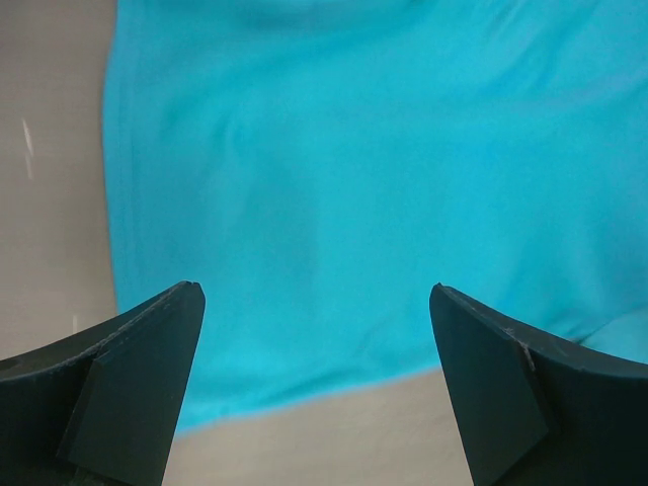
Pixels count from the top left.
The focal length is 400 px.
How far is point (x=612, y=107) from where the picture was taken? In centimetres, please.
Somewhere near 34.6 centimetres.
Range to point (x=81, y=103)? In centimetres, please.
Depth: 23.4 centimetres.
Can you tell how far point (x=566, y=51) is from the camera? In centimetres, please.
32.7 centimetres.
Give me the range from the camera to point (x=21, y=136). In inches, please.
Its depth is about 8.9 inches.
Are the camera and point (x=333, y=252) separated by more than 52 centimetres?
No
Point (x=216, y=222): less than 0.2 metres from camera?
No
